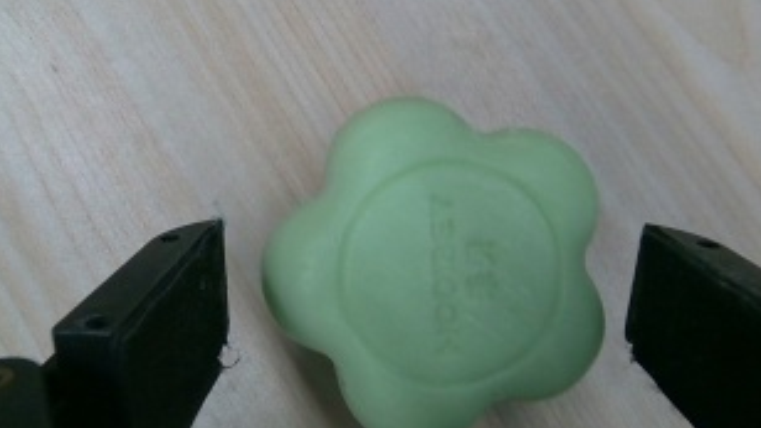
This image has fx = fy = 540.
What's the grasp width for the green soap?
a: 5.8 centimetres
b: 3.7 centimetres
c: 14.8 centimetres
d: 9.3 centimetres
a
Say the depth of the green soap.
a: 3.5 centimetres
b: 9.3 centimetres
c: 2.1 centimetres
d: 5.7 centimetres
b
